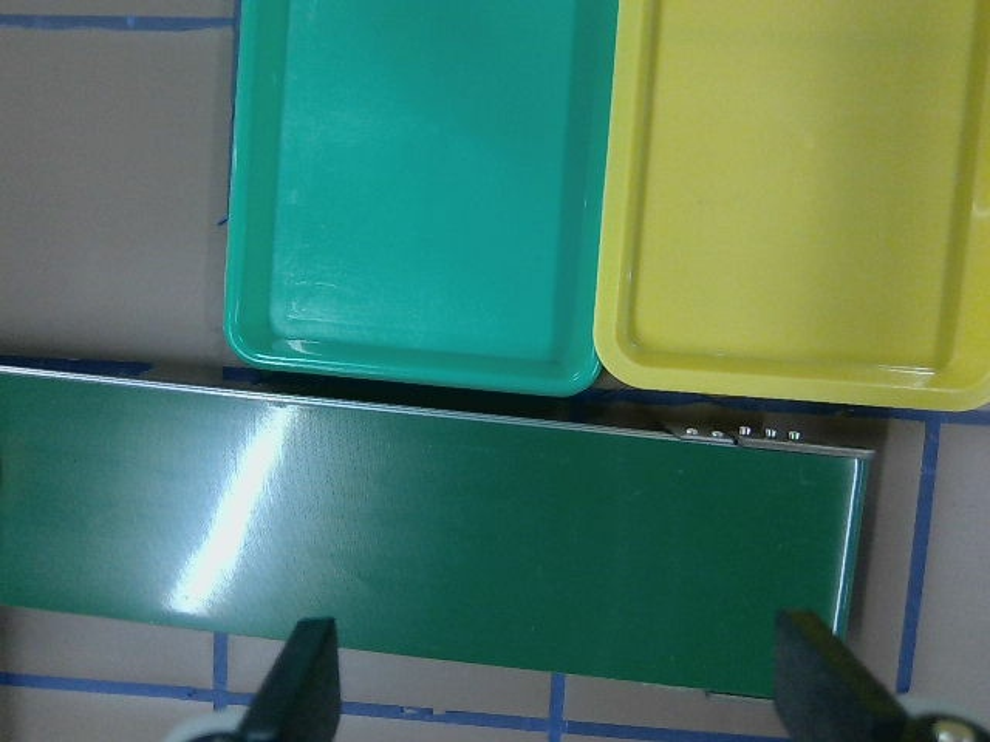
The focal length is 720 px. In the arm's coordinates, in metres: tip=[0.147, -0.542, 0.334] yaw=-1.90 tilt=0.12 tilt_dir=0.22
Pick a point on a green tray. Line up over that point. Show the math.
Green tray: at (421, 139)
Going straight down, the gripper lands at: (547, 462)
Offset right in the picture ≈ -0.080 m
Offset up in the picture ≈ 0.210 m
Picture right, in the arm's axes = (cos(yaw), sin(yaw)) = (cos(-1.90), sin(-1.90)) = (-0.323, -0.946)
Picture up, in the arm's axes = (-sin(yaw), cos(yaw)) = (0.946, -0.323)
Move = offset right · picture right + offset up · picture up = -0.080 · (-0.323, -0.946) + 0.210 · (0.946, -0.323) = (0.224, 0.008) m
Target = tip + move = (0.147, -0.542) + (0.224, 0.008) = (0.371, -0.534) m
Distance to move = √(0.224² + 0.008²) = 0.224 m
Lined up to begin with (within 0.02 m)? 0.224 ≥ 0.02, so no
